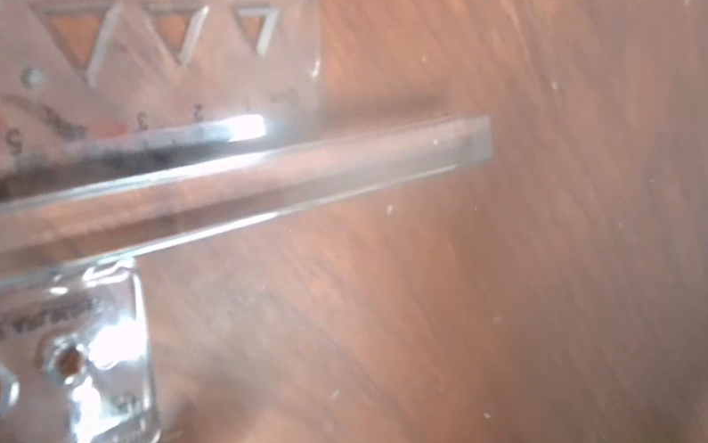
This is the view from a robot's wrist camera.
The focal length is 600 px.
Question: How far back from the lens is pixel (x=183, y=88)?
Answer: about 9.2 centimetres

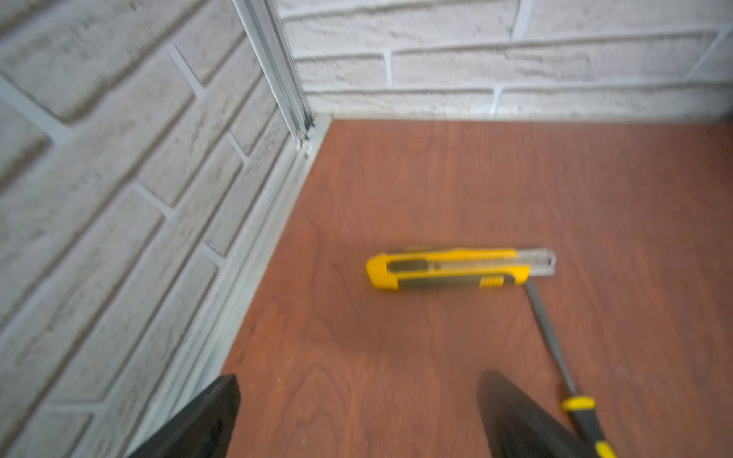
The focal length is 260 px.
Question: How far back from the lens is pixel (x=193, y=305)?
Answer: about 27.2 centimetres

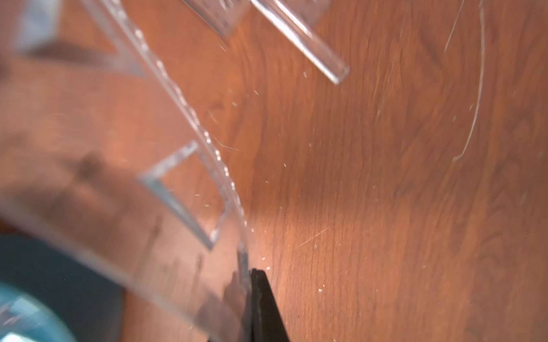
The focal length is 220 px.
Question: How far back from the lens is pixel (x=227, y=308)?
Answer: about 14.6 centimetres

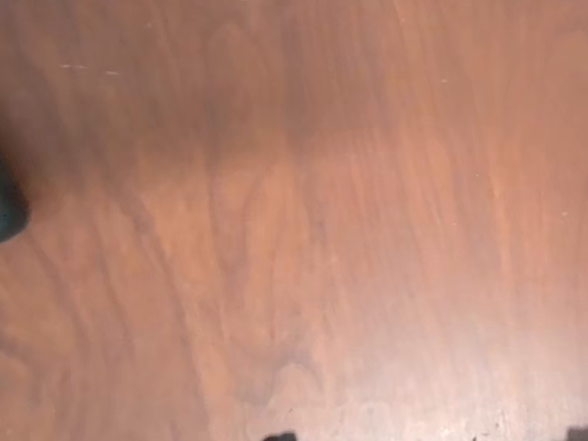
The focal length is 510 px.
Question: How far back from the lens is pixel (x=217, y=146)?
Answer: about 19.0 centimetres

